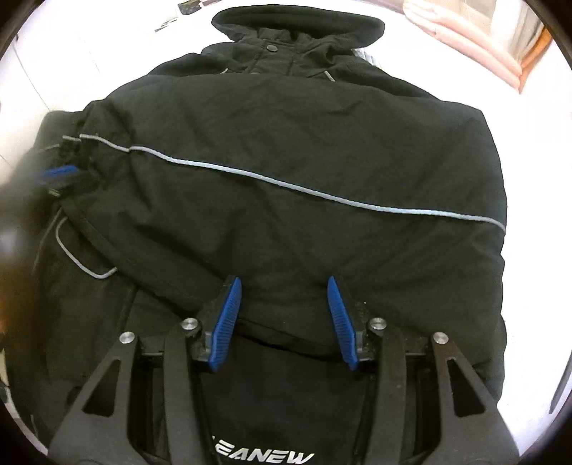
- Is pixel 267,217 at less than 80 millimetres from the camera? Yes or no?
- No.
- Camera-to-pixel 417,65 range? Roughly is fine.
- The depth is 282 millimetres.
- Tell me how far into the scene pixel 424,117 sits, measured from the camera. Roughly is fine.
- About 134 millimetres.
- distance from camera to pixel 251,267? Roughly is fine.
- Looks like 116 millimetres.
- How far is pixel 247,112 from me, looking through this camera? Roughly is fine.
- It's roughly 140 millimetres from the lens.
